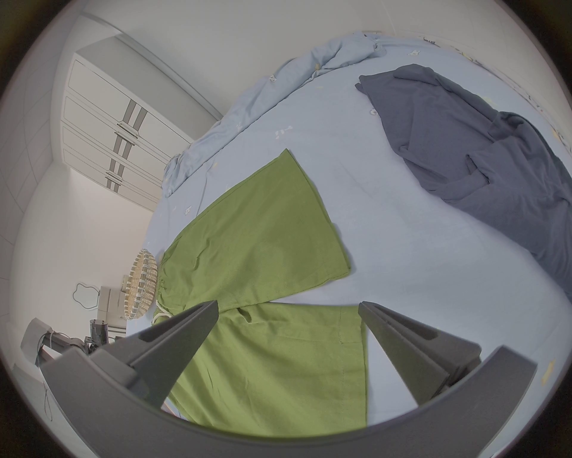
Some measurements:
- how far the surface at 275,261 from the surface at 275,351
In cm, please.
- 11.2 centimeters.
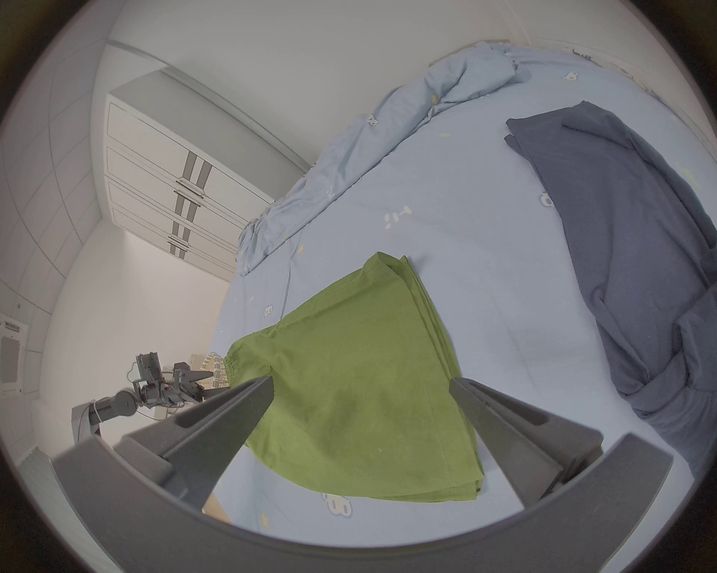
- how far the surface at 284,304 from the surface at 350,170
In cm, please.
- 38.6 centimeters.
